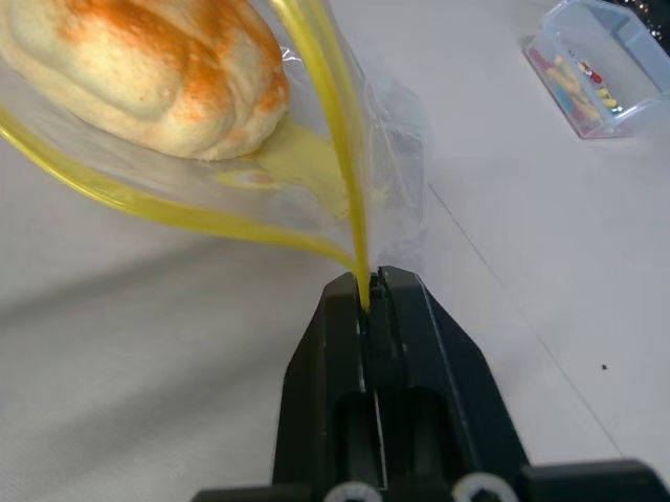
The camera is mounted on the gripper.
The spot at pixel <536, 92> vs the spot at pixel <324, 317>: how much deeper into the scene is the first, in cm? A rough figure will do. Return JSON. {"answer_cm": 25}
What distance is the spot at pixel <419, 109> from the camera at, in cm? A rough figure will do. Return JSON. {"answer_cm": 23}
Depth reading at the spot at pixel <178, 53>, in cm? A rough figure will do. Return JSON. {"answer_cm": 12}
How far back from the lens is the spot at pixel <634, 40>, in cm? A rough figure will do. Return JSON. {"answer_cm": 40}
Report the depth value at the spot at pixel <250, 316>. Use cm. A rough figure will do. Return JSON. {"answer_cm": 13}
